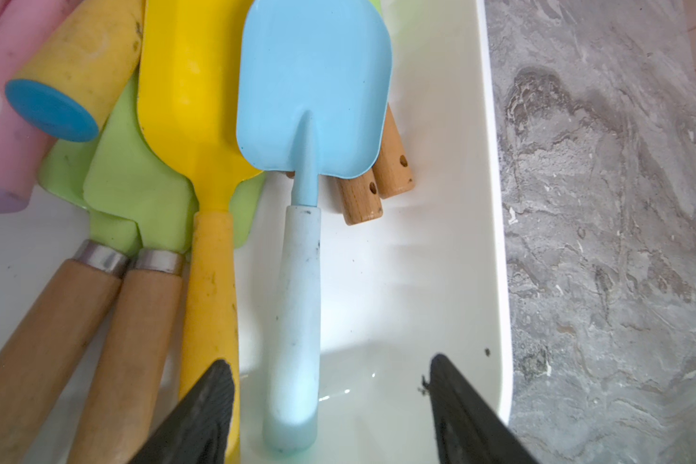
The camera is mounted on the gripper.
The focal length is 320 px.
three-part fingertip move to the light blue shovel at pixel (315, 43): 1 centimeter to the left / 8 centimeters up / 9 centimeters forward
the yellow handle at pixel (211, 309) side-to-side offset relative to the gripper: 5 centimeters to the left
the yellow handle at pixel (211, 309) approach depth from the jaw tips: 3 centimeters
